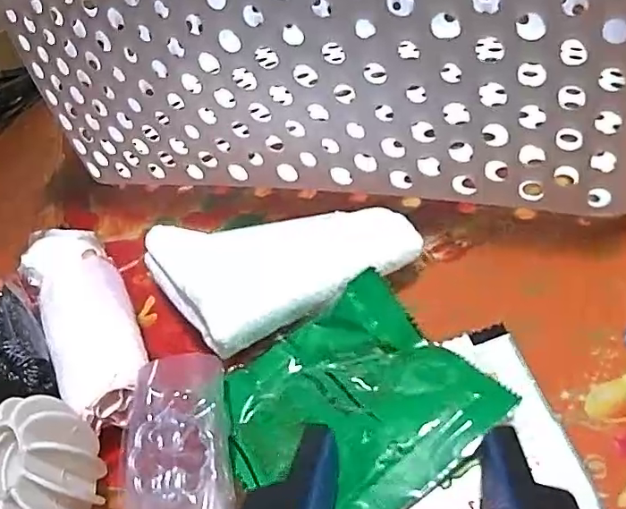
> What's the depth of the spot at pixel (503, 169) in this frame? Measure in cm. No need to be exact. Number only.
17
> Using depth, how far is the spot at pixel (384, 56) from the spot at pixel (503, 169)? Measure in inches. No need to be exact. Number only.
2
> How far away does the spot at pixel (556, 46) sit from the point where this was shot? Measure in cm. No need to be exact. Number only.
13
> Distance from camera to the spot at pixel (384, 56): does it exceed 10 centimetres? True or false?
true
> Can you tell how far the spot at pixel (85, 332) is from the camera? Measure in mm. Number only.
167
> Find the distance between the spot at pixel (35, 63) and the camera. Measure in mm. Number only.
219
